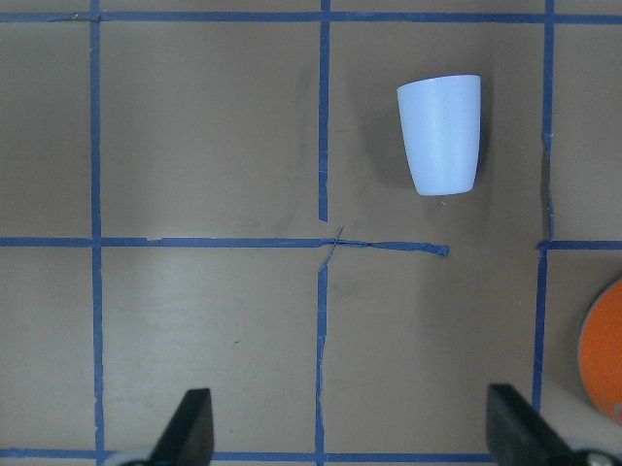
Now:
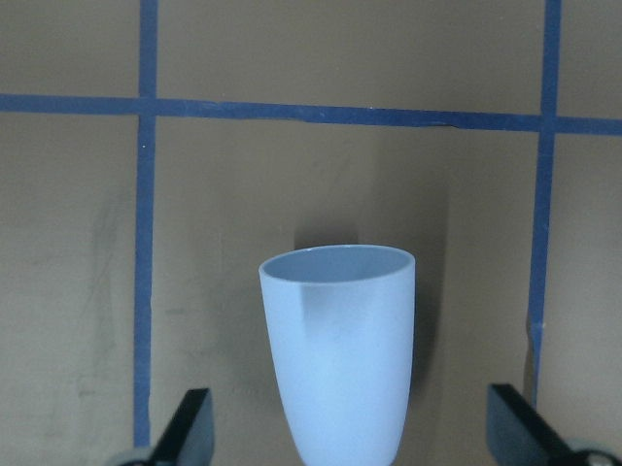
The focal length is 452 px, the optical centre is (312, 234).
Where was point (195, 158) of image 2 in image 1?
[352, 44]
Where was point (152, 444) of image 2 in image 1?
[328, 208]
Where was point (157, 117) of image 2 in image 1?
[331, 22]
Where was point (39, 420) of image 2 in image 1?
[266, 195]
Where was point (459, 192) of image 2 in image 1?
[500, 59]
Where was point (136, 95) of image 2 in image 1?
[319, 10]
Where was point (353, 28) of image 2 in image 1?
out of view
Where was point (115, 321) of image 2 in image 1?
[308, 137]
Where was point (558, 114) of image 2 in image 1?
[555, 11]
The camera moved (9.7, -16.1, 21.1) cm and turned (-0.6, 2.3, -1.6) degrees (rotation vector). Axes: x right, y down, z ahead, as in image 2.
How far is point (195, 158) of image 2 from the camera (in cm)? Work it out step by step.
Match in image 1: (352, 44)
Lens distortion: small
Without the rotation = (352, 44) rotated by (0.6, -2.3, 1.6) degrees = (339, 40)
Disparity in x = 339 - 195 = 144 px
Pixels from centre = 339 - 312 = 27 px
Depth = (focal length × move right - pixels from centre × move ahead) / disparity = (452 × 9.7 - 27 × 21.1) / 144 = (4384.4 - 569.7) / 144 = 3814.7 / 144 = 26.5 cm
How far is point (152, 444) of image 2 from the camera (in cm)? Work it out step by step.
Match in image 1: (328, 208)
Lens distortion: small
Without the rotation = (328, 208) rotated by (0.6, -2.3, 1.6) degrees = (311, 203)
Disparity in y = 203 - 444 = -241 px
Pixels from centre = 203 - 234 = -31 px
Depth = (focal length × move down - pixels from centre × move ahead) / disparity = (452 × (-16.1) - (-31) × 21.1) / (-241) = (-7277.2 - (-654.1)) / (-241) = -6623.1 / (-241) = 27.5 cm
